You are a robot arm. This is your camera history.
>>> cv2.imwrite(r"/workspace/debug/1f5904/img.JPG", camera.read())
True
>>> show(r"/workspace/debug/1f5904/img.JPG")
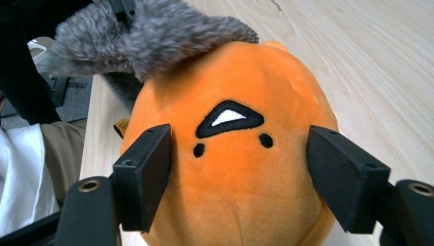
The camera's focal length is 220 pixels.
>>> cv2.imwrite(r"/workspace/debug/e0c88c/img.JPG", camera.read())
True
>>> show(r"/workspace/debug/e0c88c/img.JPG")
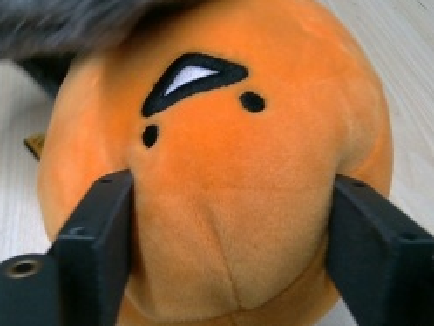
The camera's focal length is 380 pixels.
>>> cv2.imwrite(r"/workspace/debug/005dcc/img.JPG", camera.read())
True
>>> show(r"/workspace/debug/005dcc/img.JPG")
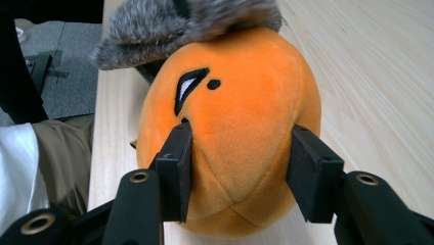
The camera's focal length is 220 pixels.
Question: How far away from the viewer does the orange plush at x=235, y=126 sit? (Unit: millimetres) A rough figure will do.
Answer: 84 mm.

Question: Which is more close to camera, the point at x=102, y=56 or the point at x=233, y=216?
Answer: The point at x=233, y=216.

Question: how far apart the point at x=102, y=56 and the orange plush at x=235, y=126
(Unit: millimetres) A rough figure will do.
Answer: 135 mm.

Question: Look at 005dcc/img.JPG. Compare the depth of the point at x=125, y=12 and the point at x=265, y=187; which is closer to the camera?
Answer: The point at x=265, y=187.

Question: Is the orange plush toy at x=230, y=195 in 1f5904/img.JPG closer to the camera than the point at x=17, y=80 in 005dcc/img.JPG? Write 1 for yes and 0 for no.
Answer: 1

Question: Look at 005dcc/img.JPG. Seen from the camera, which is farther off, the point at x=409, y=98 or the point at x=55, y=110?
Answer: The point at x=55, y=110.

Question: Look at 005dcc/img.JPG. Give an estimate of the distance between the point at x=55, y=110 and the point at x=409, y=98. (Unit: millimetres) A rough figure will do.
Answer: 1249 mm.

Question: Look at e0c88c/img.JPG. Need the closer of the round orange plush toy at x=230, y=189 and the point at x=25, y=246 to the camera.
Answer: The round orange plush toy at x=230, y=189.

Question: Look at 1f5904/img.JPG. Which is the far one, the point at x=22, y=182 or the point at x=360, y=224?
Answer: The point at x=22, y=182.

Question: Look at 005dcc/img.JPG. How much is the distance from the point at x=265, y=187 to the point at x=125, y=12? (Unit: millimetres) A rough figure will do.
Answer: 139 mm.

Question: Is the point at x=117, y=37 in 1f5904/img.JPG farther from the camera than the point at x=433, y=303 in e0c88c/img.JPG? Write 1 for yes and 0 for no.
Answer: 1

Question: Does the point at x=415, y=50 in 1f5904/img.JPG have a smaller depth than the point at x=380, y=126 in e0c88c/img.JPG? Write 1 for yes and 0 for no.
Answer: 0

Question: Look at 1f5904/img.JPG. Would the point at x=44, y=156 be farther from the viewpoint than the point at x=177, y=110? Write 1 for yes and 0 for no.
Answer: 1

